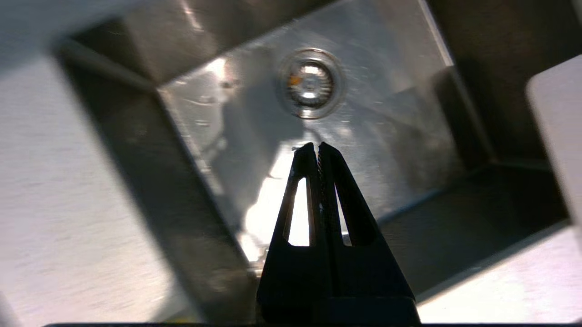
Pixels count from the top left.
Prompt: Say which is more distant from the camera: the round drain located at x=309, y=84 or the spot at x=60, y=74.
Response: round drain located at x=309, y=84

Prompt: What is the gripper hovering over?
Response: The gripper is over a metal sink.

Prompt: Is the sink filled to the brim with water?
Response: No, the sink is not filled with water.

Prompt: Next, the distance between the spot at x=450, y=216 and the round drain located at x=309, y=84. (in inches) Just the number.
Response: 11.5

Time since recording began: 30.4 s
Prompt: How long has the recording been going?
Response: 30.4 seconds

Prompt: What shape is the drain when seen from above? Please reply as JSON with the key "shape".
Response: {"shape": "round"}

